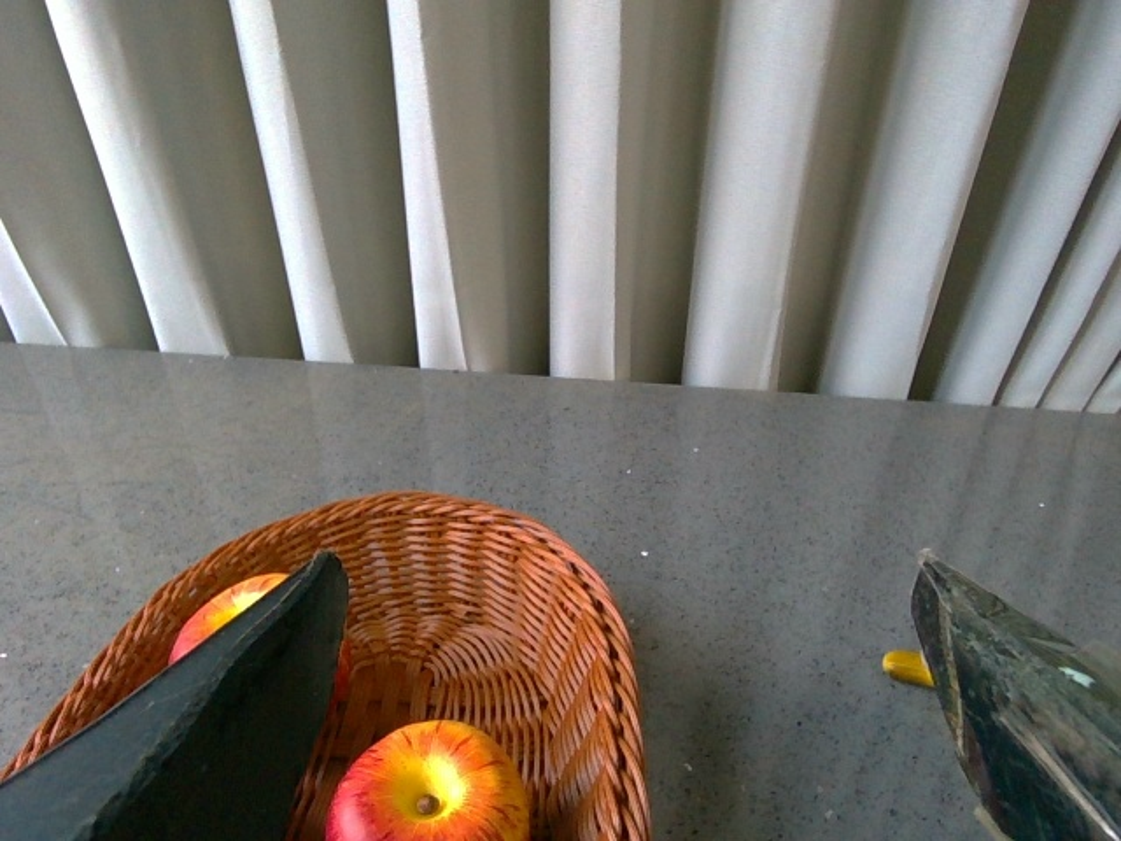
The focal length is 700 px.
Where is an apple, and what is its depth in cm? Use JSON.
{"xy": [433, 780], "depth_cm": 24.8}
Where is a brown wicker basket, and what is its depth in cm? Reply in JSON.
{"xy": [480, 622], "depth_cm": 39.3}
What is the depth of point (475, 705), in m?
0.341
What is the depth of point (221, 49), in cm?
58.5
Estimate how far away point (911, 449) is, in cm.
58.1
